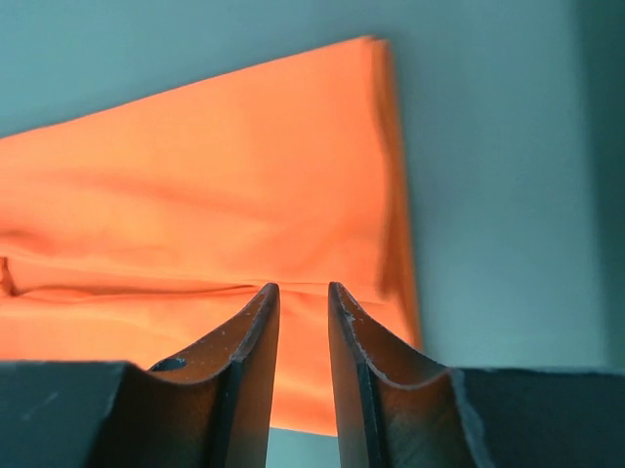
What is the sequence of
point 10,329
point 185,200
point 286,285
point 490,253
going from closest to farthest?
point 490,253 < point 286,285 < point 185,200 < point 10,329

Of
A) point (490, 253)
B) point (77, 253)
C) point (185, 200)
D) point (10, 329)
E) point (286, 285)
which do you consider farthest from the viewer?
point (10, 329)

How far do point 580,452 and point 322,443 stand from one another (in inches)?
9.55

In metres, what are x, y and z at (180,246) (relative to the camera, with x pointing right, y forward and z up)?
(-0.087, 0.252, -0.006)

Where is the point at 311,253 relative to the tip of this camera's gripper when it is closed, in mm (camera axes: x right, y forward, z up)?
(3, 63, 11)

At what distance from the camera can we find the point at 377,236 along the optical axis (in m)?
0.19

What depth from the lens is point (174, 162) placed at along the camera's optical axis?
9.53 inches

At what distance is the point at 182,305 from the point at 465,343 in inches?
7.01

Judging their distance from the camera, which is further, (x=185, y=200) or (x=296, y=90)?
(x=185, y=200)

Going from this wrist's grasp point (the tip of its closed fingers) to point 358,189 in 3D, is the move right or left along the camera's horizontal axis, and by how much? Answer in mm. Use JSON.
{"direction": "right", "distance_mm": 27}

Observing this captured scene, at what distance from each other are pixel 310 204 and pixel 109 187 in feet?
0.52

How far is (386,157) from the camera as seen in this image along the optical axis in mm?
186

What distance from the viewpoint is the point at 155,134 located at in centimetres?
24.3

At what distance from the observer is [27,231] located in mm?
321

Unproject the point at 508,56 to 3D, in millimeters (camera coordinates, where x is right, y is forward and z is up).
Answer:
(82, 158, 76)

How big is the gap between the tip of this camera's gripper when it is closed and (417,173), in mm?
82

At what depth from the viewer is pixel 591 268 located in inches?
6.37

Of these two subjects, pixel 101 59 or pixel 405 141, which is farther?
pixel 101 59

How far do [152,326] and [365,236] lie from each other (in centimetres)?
18.1

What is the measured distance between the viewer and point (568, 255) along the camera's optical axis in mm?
164

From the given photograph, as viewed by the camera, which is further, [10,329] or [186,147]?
[10,329]

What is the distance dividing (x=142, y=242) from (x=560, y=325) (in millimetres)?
252

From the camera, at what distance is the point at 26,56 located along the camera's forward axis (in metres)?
0.28

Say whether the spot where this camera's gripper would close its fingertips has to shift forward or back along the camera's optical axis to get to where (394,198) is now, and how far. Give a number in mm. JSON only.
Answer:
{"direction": "forward", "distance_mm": 38}

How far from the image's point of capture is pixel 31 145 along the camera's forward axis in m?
0.30

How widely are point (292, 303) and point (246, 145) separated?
9.4 cm

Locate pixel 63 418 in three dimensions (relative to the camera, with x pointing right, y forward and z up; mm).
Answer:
(-20, 31, -15)
